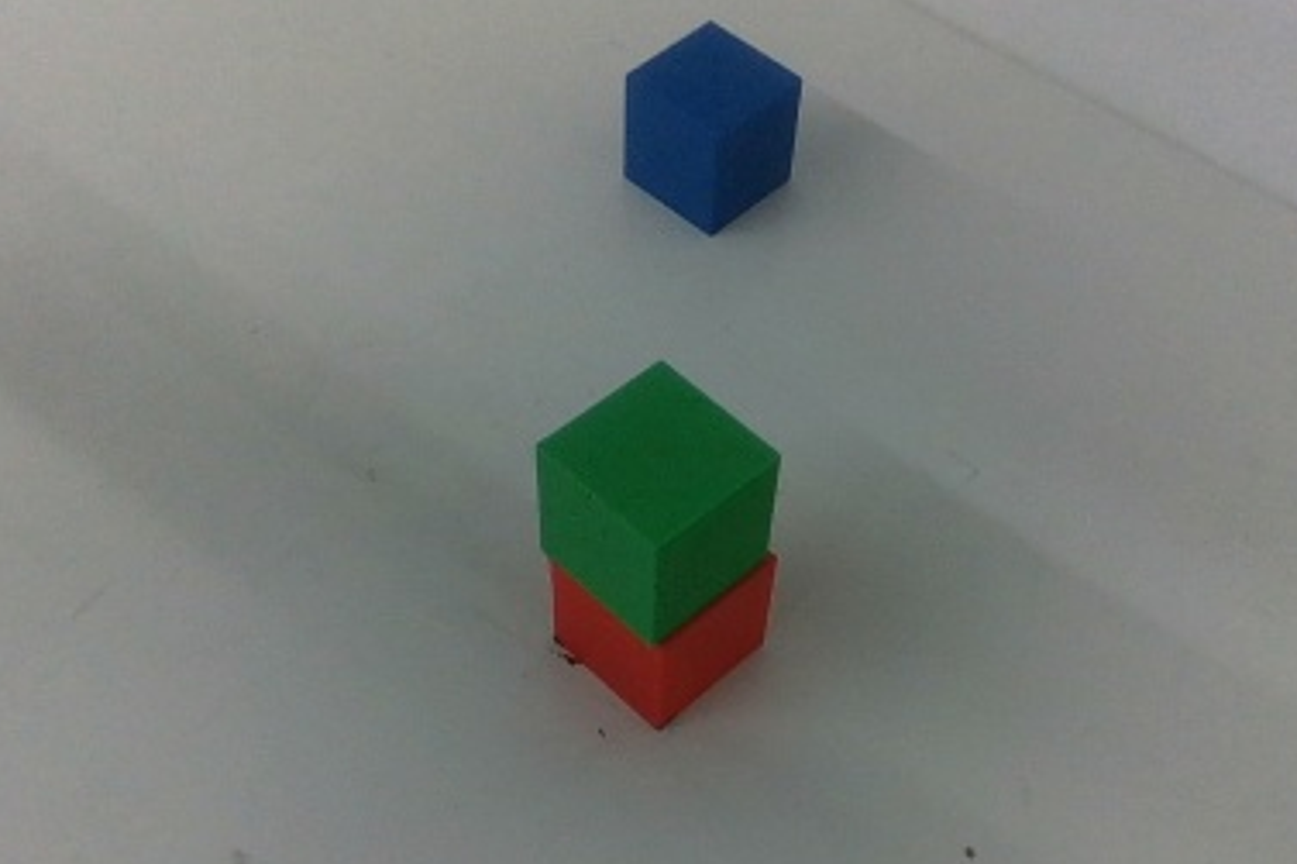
For this image, determine the depth of the blue cube at (713,122). Use a full sentence.
Seen from the camera, the blue cube at (713,122) lies at a depth of 57.8 cm.

What's the 3D distance the green cube at (655,490) to the blue cube at (713,122)? Use a full sentence.
The segment joining the green cube at (655,490) and the blue cube at (713,122) has a length of 21.0 cm.

The blue cube at (713,122): how wide? Use a full sentence.
The span of the blue cube at (713,122) from edge to edge is 7.7 cm.

distance from camera to the red cube at (676,672)? Use a full sentence.
The red cube at (676,672) is at a depth of 48.2 cm.

Distance of the green cube at (655,490) from the lens? Use a full sentence.
Along the camera's viewing axis, the green cube at (655,490) is 42.7 cm out.

